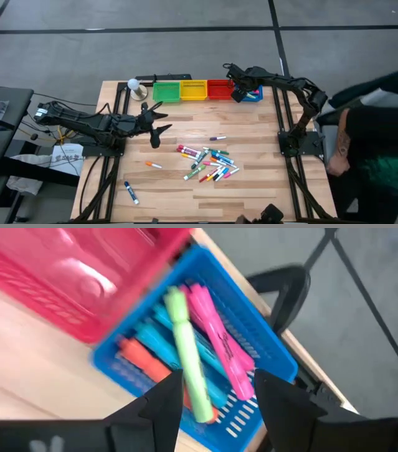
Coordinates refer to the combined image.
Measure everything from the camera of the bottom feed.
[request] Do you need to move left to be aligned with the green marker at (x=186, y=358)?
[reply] Yes.
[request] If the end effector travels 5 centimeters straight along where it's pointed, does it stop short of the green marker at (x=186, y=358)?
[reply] Yes.
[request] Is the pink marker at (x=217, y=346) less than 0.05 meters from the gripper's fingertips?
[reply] No.
